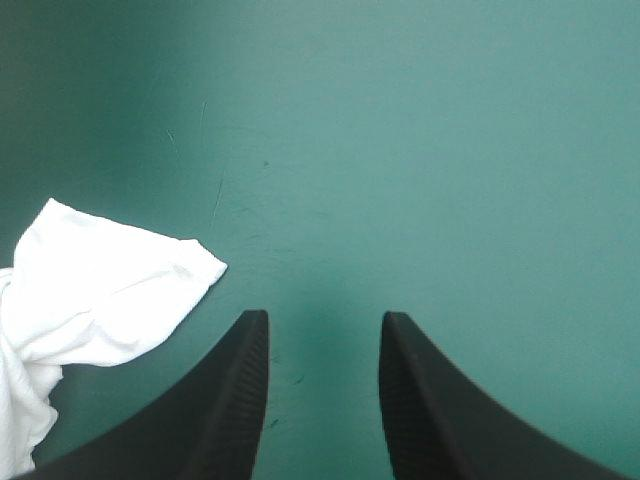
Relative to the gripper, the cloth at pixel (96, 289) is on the left.
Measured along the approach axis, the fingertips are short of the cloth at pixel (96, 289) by 20.3 cm.
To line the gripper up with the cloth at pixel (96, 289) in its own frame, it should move 15.7 cm to the left and 9.7 cm down.
